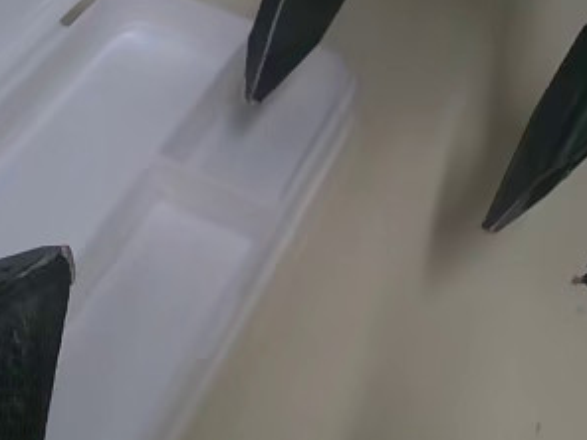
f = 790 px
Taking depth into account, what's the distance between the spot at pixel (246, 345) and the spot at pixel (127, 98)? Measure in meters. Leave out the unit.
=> 0.090
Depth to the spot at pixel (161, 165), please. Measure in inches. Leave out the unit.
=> 8.8
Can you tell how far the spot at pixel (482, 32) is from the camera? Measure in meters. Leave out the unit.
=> 0.276
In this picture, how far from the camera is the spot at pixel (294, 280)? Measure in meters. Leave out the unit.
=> 0.208
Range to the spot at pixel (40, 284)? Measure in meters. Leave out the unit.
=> 0.092
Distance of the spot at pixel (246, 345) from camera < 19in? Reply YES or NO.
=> YES
